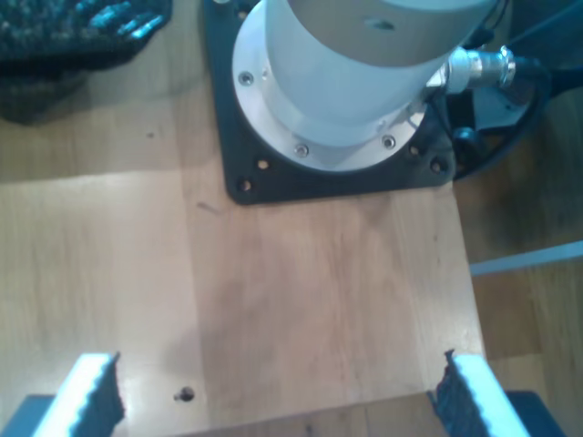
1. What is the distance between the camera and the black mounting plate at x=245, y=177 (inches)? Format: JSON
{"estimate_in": 13.2}
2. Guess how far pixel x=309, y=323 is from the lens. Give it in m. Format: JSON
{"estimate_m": 0.333}
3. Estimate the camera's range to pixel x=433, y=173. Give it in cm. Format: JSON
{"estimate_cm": 35.4}
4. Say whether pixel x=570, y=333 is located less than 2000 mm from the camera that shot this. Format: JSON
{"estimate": true}
